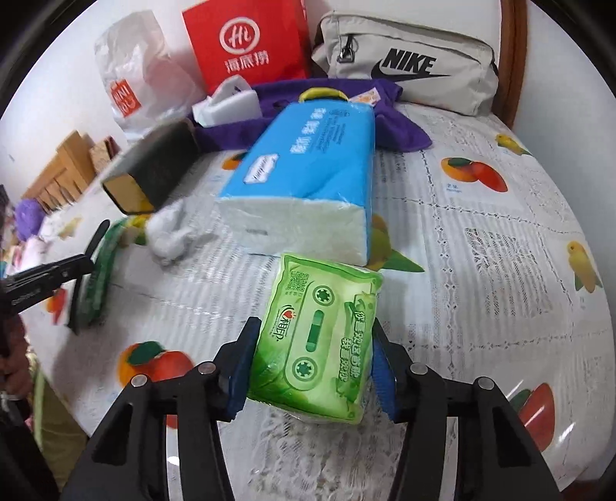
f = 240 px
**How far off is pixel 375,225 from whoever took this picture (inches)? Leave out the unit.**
6.8

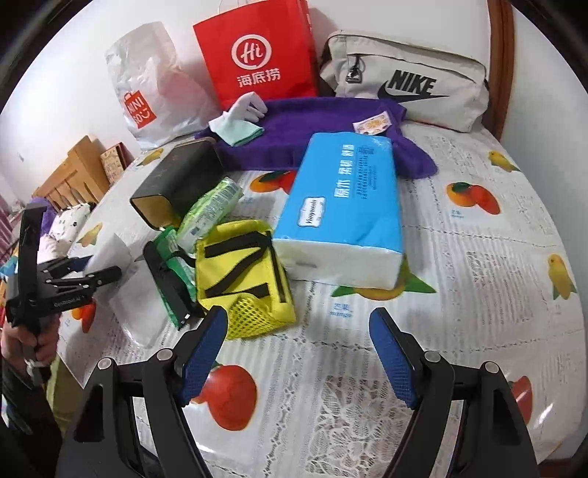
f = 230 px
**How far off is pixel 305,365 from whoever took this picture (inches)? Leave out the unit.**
5.8

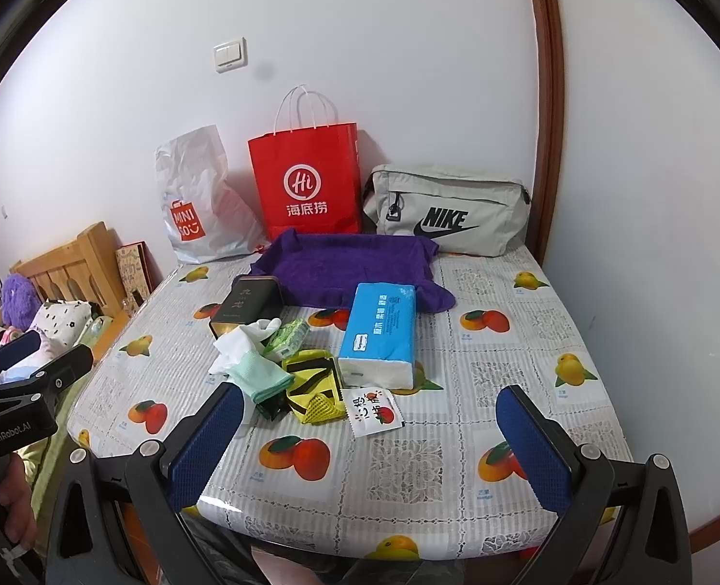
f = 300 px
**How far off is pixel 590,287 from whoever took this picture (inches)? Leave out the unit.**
20.7

